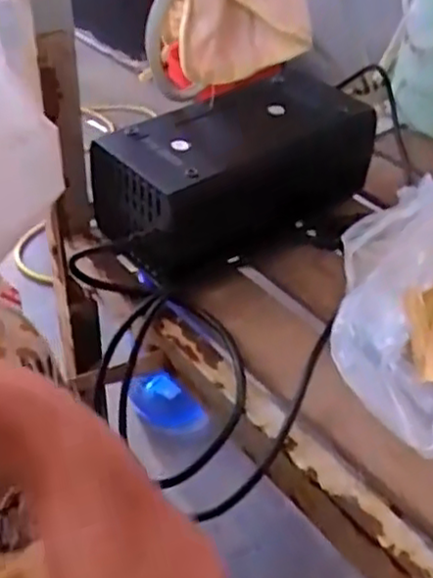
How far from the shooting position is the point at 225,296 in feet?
1.68

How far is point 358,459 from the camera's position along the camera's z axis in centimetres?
41.3

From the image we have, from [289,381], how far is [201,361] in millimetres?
61

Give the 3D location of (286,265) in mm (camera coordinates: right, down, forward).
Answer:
(55, -19, 553)

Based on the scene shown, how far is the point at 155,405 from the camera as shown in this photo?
0.88 m

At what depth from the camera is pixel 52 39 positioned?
1.446 feet

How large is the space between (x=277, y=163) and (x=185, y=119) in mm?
80

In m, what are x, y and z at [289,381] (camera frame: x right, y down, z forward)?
(0.045, 0.057, 0.440)

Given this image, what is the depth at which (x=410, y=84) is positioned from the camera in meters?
0.66

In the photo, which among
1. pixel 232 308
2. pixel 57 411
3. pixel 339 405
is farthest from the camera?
pixel 232 308

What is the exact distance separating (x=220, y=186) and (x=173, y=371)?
133mm

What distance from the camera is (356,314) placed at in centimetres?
43.7

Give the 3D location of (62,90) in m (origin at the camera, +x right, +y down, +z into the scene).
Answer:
(-0.108, -0.138, 0.470)

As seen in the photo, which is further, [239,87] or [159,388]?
[159,388]

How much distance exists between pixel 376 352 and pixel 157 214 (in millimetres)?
172

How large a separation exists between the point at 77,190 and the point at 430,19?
34.6 cm

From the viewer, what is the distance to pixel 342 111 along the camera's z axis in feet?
1.78

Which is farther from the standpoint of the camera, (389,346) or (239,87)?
(239,87)

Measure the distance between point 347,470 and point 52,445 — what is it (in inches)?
8.27

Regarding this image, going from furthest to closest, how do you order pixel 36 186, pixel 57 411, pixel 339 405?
pixel 339 405 > pixel 36 186 > pixel 57 411

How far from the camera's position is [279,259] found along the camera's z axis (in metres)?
0.55

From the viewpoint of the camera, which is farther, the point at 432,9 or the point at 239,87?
the point at 432,9

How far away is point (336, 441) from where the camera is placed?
1.369ft
